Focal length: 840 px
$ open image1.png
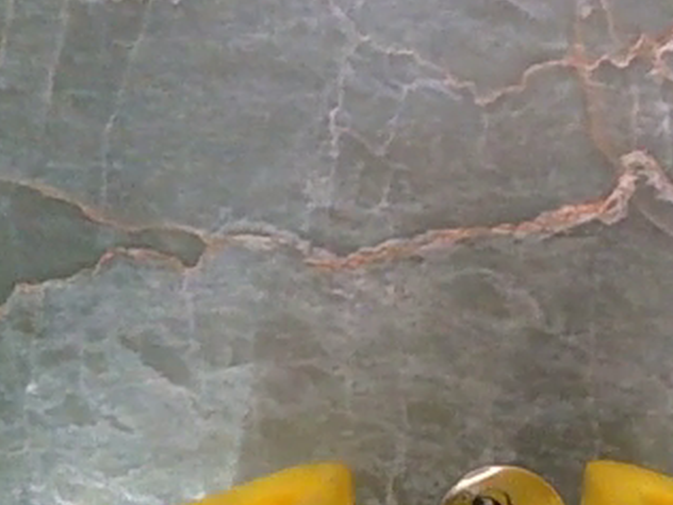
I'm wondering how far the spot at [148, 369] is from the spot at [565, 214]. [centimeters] 5.5
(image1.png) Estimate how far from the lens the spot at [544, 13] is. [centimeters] 10.0
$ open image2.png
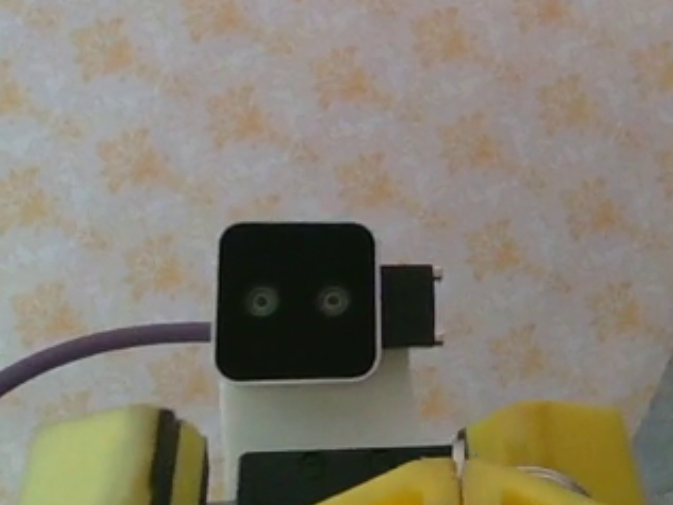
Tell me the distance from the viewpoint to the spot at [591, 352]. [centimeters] 71.7
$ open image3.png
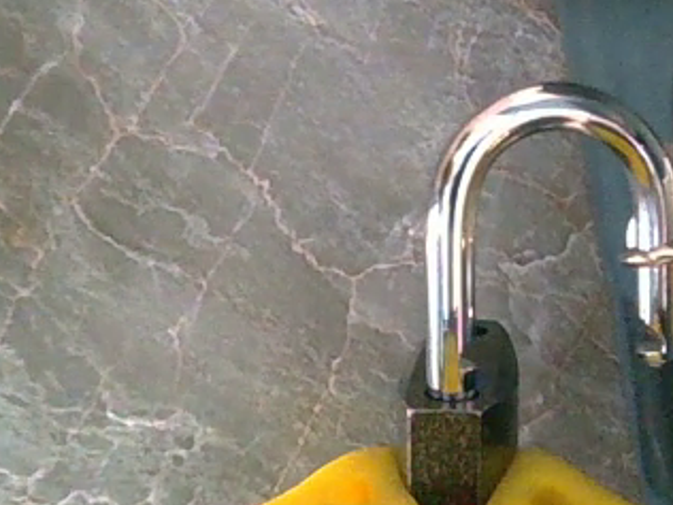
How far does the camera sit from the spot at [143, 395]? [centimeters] 12.6
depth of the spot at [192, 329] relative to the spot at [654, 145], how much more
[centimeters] 5.1
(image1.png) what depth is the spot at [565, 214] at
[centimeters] 9.9
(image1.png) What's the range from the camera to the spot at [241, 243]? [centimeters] 10.7
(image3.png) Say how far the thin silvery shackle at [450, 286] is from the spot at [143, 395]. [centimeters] 6.2
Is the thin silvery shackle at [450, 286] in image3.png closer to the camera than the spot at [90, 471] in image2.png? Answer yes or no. Yes.
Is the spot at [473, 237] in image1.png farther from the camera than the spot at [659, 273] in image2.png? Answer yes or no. No.
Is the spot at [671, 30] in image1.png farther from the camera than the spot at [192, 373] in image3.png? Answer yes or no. No.
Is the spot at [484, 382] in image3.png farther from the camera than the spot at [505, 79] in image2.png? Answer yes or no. No.
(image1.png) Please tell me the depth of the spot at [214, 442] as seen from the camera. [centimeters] 10.8
